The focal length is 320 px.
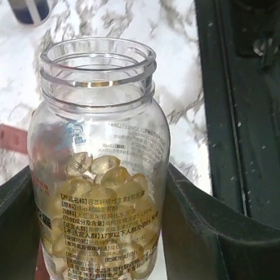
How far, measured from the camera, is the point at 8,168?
1.164ft

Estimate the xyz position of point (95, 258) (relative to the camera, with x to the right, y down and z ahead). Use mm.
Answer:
(-15, 39, 106)

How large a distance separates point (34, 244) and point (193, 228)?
2.75 inches

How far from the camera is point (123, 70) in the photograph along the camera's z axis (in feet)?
0.31

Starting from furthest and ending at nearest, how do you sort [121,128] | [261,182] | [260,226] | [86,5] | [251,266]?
[86,5], [261,182], [121,128], [260,226], [251,266]

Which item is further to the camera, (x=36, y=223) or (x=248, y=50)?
(x=248, y=50)

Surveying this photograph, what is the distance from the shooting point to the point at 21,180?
0.376 feet

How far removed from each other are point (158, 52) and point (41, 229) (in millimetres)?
346

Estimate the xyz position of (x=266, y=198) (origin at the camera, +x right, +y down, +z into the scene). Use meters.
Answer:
(0.132, 0.062, 0.347)

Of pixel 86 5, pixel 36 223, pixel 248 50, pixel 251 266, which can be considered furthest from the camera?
pixel 86 5

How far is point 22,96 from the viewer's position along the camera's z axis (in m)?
0.39

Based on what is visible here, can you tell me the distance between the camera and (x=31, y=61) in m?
0.42

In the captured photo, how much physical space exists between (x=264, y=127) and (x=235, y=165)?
2.35 inches

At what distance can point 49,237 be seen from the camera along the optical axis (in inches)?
4.38

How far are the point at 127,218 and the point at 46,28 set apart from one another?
0.40m

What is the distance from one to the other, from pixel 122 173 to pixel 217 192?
26.8cm

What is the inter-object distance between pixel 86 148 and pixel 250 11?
423 mm

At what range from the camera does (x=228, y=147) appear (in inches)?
14.71

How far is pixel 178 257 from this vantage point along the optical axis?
10.1 centimetres

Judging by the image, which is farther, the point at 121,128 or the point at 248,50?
the point at 248,50

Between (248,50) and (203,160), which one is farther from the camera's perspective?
(248,50)

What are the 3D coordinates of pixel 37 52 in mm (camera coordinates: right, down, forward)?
(-139, -119, 423)

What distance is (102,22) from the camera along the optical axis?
0.44m
